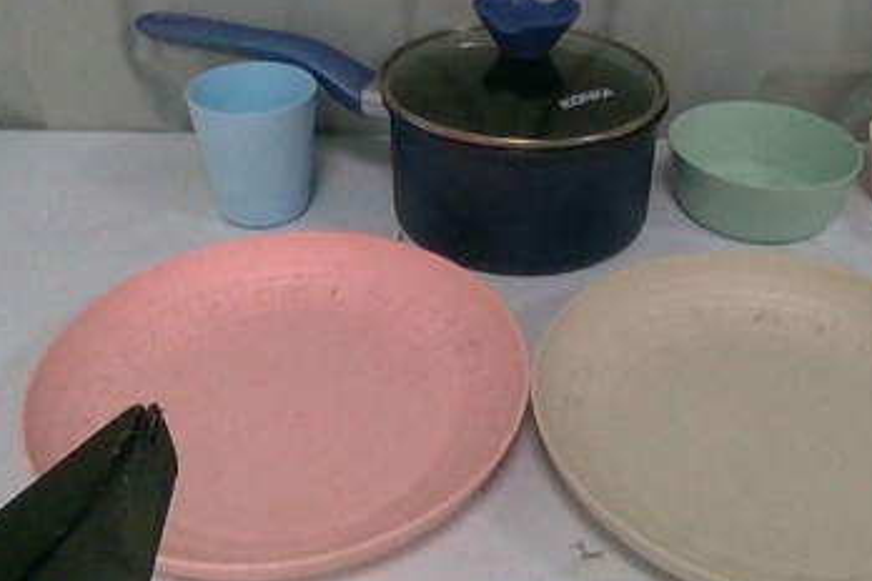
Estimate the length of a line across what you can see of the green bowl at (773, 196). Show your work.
Physical size ≈ 11.2 cm
Edges: (672, 171), (858, 171)
Apparent size = 858 − 672 = 186 px
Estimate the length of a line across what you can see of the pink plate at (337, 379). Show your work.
Physical size ≈ 21.7 cm
Edges: (26, 406), (524, 406)
Apparent size = 524 − 26 = 498 px
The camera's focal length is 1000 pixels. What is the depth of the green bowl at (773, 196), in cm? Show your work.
Depth = focal length × physical size / apparent size = 1000 × 11.2 / 186 = 60.2 cm
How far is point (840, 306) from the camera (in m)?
0.524
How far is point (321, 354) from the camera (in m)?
0.507
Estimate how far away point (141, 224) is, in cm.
61.4
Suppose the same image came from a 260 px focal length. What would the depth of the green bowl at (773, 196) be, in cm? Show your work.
Depth = focal length × physical size / apparent size = 260 × 11.2 / 186 = 15.7 cm
